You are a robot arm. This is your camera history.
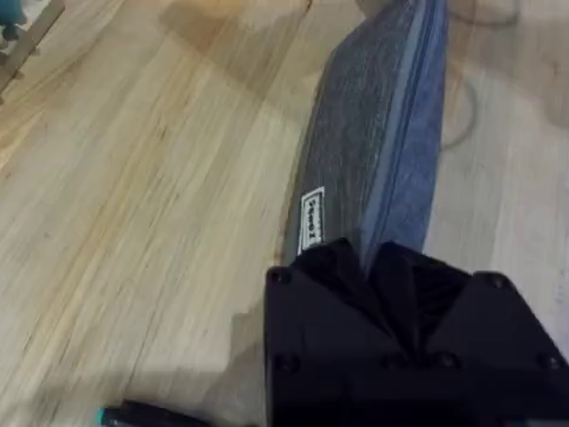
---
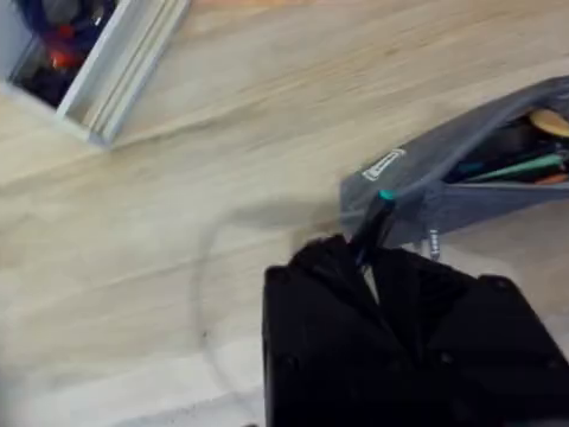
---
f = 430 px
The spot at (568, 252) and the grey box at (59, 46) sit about 52.7 cm from each other.
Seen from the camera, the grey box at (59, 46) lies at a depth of 41.7 cm.
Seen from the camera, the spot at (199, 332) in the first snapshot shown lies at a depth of 24.7 cm.
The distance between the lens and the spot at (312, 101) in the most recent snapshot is 44.4 cm.
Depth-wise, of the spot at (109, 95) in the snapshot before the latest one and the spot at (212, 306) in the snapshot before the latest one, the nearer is the spot at (212, 306) in the snapshot before the latest one.
